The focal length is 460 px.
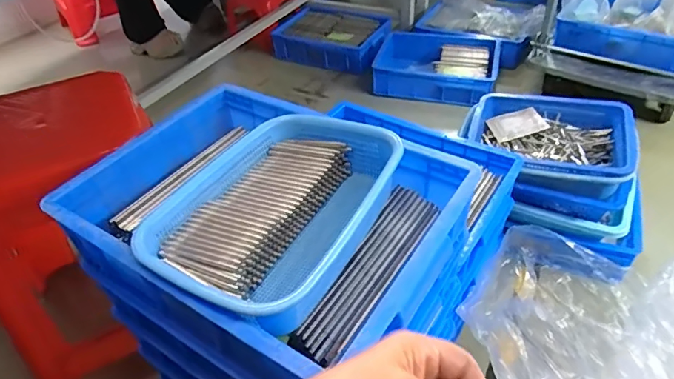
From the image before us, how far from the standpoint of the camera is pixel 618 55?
1358 mm

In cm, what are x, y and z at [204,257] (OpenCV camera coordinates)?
(-13.3, 6.9, 46.7)

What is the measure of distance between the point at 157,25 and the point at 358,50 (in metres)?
1.203

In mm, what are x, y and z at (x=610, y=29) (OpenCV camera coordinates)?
(797, -465, 1353)

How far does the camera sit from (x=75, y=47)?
1.875 m

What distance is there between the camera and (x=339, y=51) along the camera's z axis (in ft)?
5.932

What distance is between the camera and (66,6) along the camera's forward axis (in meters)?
1.829

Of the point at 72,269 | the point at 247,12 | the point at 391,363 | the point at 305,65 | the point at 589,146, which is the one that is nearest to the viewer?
the point at 391,363

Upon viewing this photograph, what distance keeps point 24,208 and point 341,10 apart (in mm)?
1631

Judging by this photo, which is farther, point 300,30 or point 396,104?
point 300,30

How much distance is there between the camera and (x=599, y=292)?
3.024 ft

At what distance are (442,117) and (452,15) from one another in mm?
593

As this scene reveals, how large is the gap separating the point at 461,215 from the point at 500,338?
0.405m

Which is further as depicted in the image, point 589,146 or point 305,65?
point 305,65

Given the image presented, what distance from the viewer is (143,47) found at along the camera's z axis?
1871mm

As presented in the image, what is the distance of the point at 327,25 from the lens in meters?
1.902

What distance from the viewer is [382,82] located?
5.108 feet

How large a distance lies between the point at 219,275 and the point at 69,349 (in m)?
0.484

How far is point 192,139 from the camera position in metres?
0.658

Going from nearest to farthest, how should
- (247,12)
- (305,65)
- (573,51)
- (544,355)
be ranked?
(544,355)
(573,51)
(305,65)
(247,12)

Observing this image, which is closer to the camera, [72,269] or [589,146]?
[589,146]

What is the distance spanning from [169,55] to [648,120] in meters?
1.729

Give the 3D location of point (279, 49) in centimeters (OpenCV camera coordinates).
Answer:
(-22.1, -54.1, 179.2)
